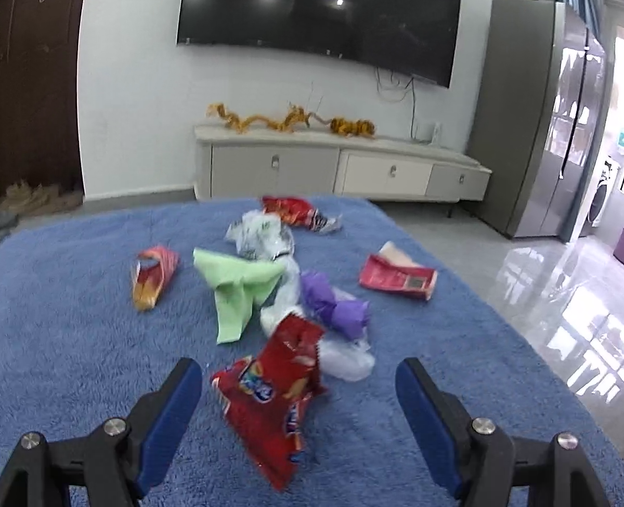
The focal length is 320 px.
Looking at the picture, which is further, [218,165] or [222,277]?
[218,165]

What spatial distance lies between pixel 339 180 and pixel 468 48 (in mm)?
1416

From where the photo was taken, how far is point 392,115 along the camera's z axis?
1742 millimetres

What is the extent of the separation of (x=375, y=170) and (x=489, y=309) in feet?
4.41

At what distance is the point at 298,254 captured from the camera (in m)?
0.35

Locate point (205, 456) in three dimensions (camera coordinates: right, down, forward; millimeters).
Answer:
(-61, 117, 150)

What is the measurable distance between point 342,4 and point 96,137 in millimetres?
1350

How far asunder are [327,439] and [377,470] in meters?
0.04

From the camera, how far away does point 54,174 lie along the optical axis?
5.133ft

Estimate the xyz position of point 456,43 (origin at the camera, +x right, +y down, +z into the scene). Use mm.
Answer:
(952, -1389, 1608)

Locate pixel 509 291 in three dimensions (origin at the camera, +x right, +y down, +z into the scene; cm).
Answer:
(92.5, 16.3, 128.2)

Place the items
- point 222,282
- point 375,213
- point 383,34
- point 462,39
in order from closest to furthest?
point 222,282 → point 375,213 → point 383,34 → point 462,39

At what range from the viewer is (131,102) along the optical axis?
118.1 cm

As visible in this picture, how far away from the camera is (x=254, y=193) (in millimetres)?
1375

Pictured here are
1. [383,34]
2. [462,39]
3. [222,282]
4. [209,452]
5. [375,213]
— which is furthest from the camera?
[462,39]

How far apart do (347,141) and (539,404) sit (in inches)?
55.46

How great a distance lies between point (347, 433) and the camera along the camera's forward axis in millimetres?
179

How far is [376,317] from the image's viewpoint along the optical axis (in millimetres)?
281

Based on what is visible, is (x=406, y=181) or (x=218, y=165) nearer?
(x=218, y=165)

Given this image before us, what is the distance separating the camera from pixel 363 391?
209mm

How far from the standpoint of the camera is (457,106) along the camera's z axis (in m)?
1.87

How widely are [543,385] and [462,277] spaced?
1191mm

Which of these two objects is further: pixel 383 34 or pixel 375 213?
pixel 383 34
